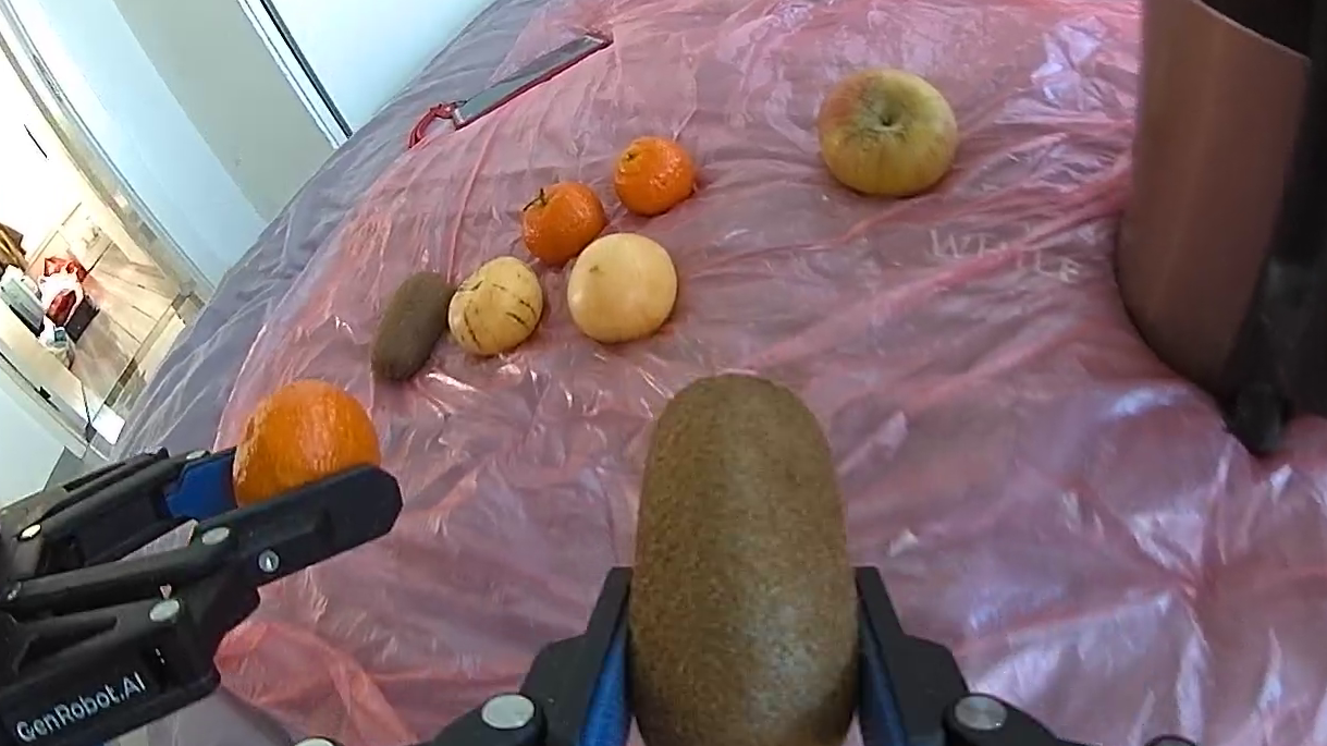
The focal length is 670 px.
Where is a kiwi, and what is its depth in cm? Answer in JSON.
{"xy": [746, 601], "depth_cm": 8.8}
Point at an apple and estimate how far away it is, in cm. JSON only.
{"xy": [884, 130], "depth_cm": 29.0}
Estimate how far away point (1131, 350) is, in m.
0.239
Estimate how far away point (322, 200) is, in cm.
53.3
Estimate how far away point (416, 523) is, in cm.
26.4
